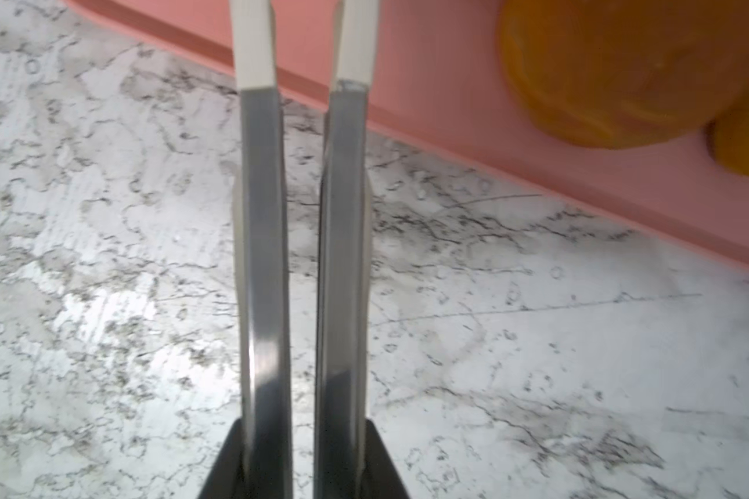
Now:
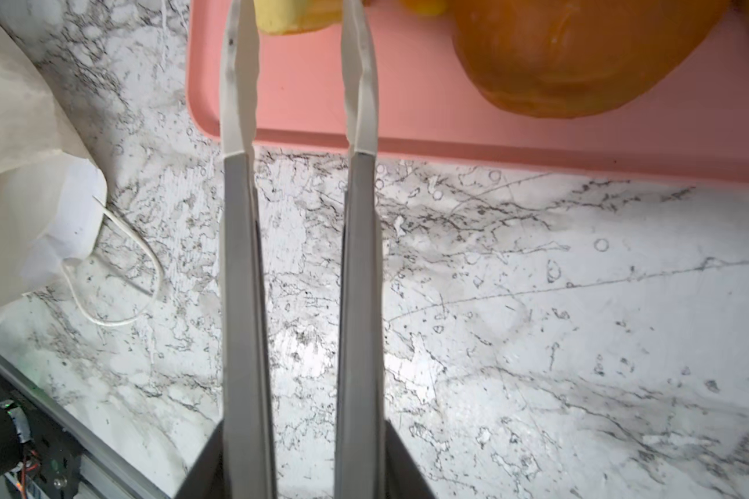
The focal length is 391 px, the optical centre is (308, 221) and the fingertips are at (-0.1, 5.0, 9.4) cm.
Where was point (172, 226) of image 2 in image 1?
out of view
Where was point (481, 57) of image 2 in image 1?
[569, 50]
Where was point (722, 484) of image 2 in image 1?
[584, 470]
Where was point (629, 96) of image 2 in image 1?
[652, 144]
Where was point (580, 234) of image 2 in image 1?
[543, 260]
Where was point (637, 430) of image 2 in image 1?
[541, 436]
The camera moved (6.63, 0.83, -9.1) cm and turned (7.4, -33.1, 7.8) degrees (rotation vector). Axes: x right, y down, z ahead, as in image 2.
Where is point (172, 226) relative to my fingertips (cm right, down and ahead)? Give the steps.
In image 1: out of view, so can't triangulate
Estimated depth ≈ 30.6 cm
Right of the camera = (x - centre x) × depth / focal length = (172 - 308) × 30.6 / 391 = -10.6 cm
Down from the camera = (y - centre y) × depth / focal length = (226 - 221) × 30.6 / 391 = 0.4 cm
From the fingertips = (right, down, depth) - fingertips = (-10.6, 0.4, 30.6) - (-0.1, 5.0, 9.4) = (-10.5, -4.6, 21.2) cm
Between the fingers? no
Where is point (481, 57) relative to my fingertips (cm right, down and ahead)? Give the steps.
In image 1: (569, 50)
Lens distortion: small
Corrected for the turn = (569, 50) rotated by (-7.4, 33.1, -7.8) degrees = (1074, -107)
Parallax in x = 1074 - 481 = 593 px
Pixels from centre = 1074 - 308 = 766 px
Depth = (focal length × move right - pixels from centre × move ahead) / parallax = (391 × 6.63 - 766 × (-9.1)) / 593 = (2592.33 - (-6970.6)) / 593 = 9562.93 / 593 = 16.1 cm
Right of the camera ≈ 7.2 cm
Down from the camera ≈ -6.4 cm
From the fingertips = (right, down, depth) - fingertips = (7.2, -6.4, 16.1) - (-0.1, 5.0, 9.4) = (7.3, -11.4, 6.7) cm
Between the fingers? no
